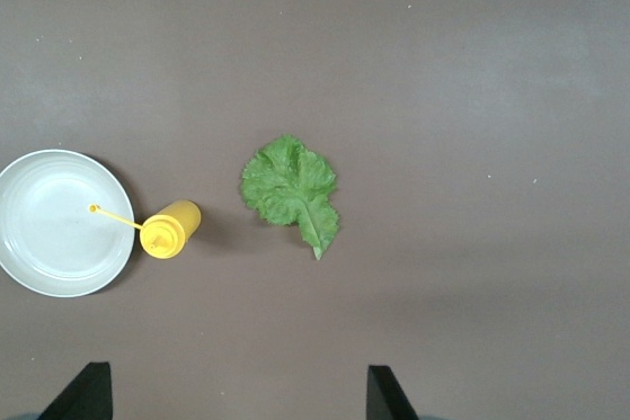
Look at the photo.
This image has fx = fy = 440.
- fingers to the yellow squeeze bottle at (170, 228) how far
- 30.1 centimeters.
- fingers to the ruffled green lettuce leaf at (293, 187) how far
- 42.3 centimeters.
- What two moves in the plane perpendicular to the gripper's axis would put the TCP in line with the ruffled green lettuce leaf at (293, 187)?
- Right: 4.3 centimeters; up: 5.0 centimeters.
